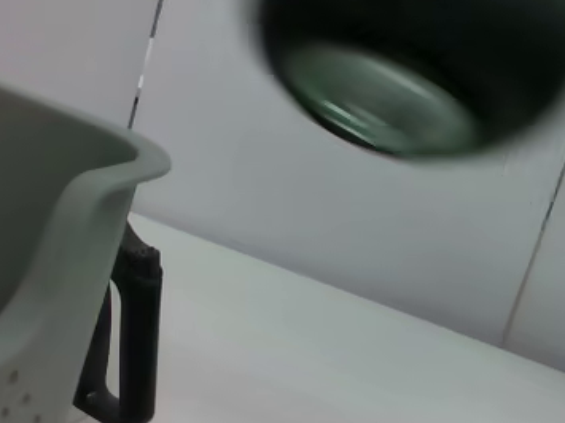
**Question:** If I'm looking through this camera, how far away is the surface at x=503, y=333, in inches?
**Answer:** 33.6 inches

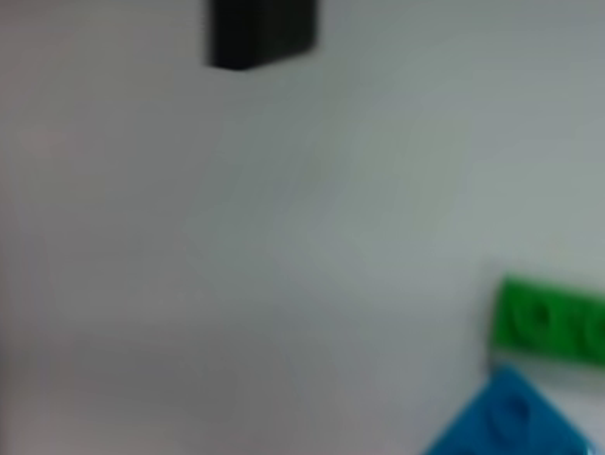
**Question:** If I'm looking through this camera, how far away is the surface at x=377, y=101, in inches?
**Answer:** 9.1 inches

